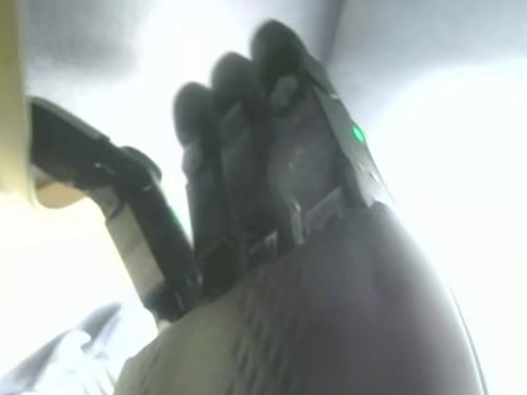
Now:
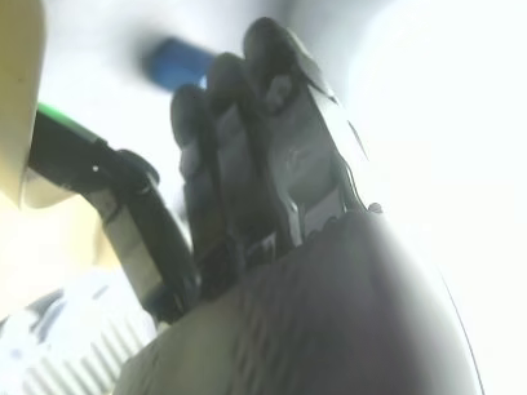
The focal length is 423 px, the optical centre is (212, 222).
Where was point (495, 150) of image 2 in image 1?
[499, 216]
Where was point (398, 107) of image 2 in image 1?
[415, 171]
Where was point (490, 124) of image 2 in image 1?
[497, 194]
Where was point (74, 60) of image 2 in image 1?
[165, 119]
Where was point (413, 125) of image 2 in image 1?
[427, 188]
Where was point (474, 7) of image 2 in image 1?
[494, 98]
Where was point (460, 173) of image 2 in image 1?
[466, 233]
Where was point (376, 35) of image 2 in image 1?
[402, 108]
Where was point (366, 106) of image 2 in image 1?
[385, 167]
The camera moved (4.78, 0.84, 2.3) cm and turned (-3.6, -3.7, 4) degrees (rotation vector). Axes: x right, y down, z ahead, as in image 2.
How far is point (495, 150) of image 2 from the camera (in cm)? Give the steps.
Same point in image 1: (499, 216)
Lens distortion: small
Without the rotation = (499, 216) rotated by (3.6, 3.7, -4) degrees = (540, 166)
Disparity in x = 540 - 495 = 45 px
Pixels from centre = 540 - 212 = 328 px
Depth = (focal length * move right - pixels from centre * move ahead) / disparity = (423 * 4.78 - 328 * 2.3) / 45 = (2021.94 - 754.4) / 45 = 1267.54 / 45 = 28.2 cm
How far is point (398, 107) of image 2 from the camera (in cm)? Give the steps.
Same point in image 1: (415, 171)
Lens distortion: small
Without the rotation = (415, 171) rotated by (3.6, 3.7, -4) degrees = (447, 126)
Disparity in x = 447 - 398 = 49 px
Pixels from centre = 447 - 212 = 235 px
Depth = (focal length * move right - pixels from centre * move ahead) / disparity = (423 * 4.78 - 235 * 2.3) / 49 = (2021.94 - 540.5) / 49 = 1481.44 / 49 = 30.2 cm
